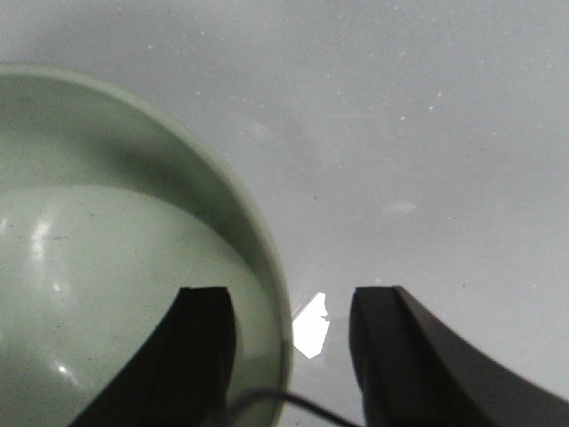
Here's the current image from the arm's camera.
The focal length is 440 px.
[request] Camera distance of pixel x=325, y=113?
[reply] 6in
[request] Compare the depth of pixel x=268, y=362 and pixel x=378, y=358; which is closer to the camera?
[reply] pixel x=378, y=358
[request] Pixel x=526, y=293 — depth?
[reply] 6in
[request] Pixel x=460, y=273 is how far from pixel x=378, y=358?
[reply] 4in
[request] Tell me if pixel x=460, y=273 is beyond 8.5in from the camera.
[reply] no
